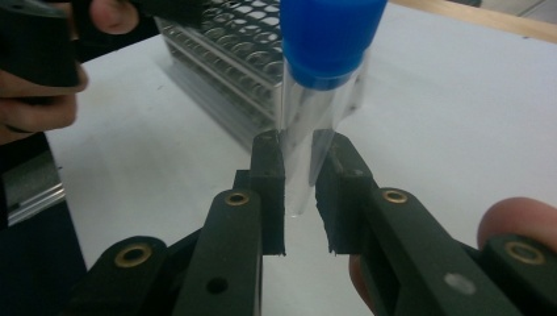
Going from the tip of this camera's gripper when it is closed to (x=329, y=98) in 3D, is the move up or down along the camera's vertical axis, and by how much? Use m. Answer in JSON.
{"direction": "up", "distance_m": 0.020}

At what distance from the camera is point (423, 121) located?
0.262 metres

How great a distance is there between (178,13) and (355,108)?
0.179 metres

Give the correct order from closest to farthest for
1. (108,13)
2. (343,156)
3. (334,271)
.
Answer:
(343,156) < (108,13) < (334,271)

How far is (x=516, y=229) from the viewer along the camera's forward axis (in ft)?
0.210

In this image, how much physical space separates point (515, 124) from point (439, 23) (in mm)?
205

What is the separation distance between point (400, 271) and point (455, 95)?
0.284 meters

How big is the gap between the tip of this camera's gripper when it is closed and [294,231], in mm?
101

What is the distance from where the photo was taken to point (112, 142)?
290mm

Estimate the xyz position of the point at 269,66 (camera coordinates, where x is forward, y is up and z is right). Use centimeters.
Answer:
(21.5, 6.9, -0.6)

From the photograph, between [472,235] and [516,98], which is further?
[516,98]

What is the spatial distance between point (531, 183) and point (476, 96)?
0.345 feet

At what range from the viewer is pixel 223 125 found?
28.8cm

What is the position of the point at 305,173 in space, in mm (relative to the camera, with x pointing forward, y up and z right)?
(88, -5, 8)

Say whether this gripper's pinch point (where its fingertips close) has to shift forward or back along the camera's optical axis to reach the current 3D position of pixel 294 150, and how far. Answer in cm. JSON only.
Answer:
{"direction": "back", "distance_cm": 3.1}

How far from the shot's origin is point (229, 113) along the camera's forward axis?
0.300m

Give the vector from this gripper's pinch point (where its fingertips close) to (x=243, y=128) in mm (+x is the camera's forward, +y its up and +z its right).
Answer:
(171, 36, -43)

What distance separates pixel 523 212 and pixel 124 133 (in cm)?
32.2

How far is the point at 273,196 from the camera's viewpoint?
0.078 meters

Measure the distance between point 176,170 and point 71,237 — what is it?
0.119 meters

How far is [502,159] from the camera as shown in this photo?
223mm

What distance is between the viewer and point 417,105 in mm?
276

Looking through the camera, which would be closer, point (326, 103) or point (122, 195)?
point (326, 103)

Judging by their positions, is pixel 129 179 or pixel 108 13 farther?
pixel 129 179

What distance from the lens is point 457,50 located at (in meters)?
0.333

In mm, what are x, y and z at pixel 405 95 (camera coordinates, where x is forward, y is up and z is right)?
(289, 63, 129)

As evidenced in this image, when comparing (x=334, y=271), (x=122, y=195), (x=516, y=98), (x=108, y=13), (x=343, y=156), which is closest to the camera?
(x=343, y=156)
